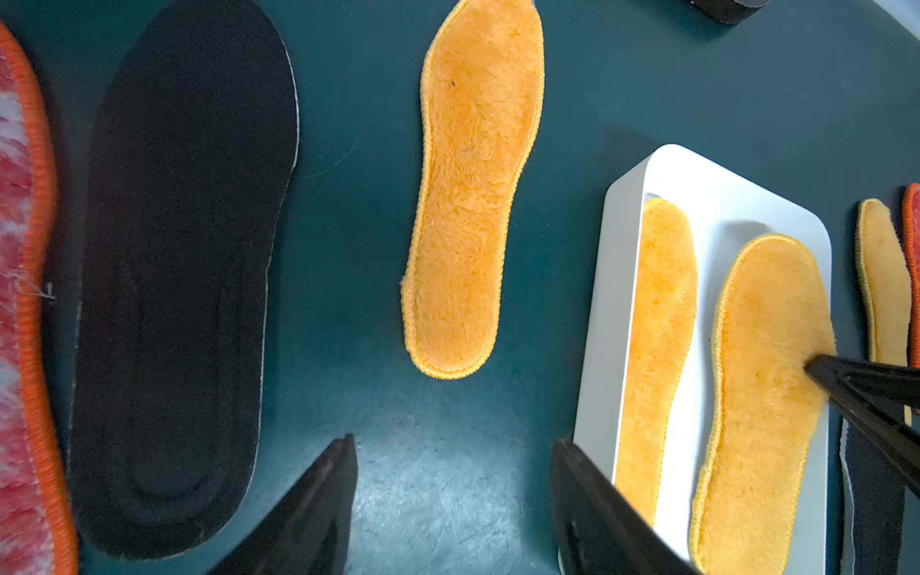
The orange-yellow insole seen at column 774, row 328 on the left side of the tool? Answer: No
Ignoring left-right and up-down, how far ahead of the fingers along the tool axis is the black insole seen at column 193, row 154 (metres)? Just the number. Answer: 0.093
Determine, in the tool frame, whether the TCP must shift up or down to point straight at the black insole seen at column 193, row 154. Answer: up
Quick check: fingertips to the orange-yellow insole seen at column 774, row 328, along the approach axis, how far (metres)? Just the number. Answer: 0.128
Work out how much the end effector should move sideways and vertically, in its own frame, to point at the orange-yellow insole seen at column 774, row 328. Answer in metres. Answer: 0.228 right, 0.045 down
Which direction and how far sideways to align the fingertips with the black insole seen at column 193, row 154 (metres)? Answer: 0.120 left
